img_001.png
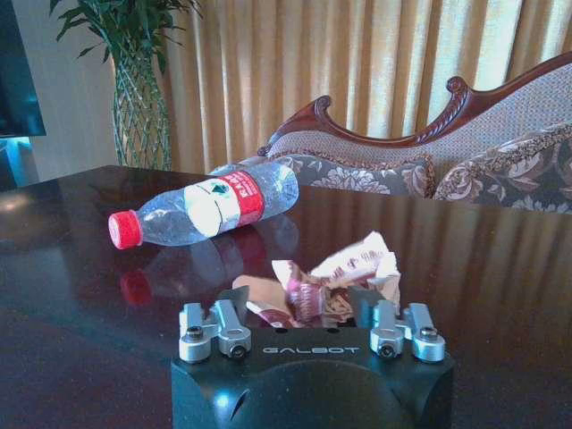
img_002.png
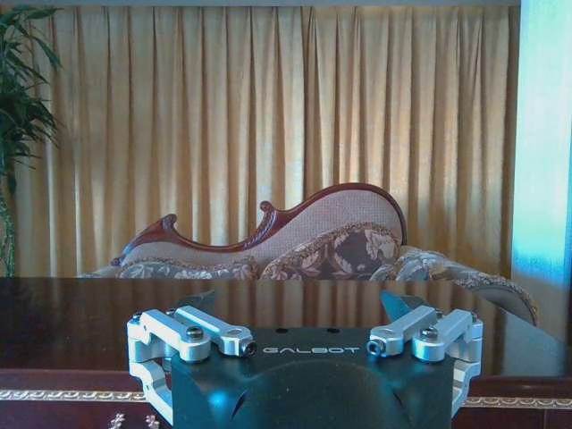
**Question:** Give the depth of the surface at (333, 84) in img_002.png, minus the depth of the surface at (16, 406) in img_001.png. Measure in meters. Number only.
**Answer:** 2.341

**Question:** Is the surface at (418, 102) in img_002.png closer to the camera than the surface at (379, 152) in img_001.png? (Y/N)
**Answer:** N

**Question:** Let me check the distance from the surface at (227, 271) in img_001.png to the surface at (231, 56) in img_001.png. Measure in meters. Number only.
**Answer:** 2.303

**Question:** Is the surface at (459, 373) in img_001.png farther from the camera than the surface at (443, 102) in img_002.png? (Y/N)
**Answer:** N

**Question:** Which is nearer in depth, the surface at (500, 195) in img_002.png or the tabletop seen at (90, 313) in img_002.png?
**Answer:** tabletop seen at (90, 313) in img_002.png

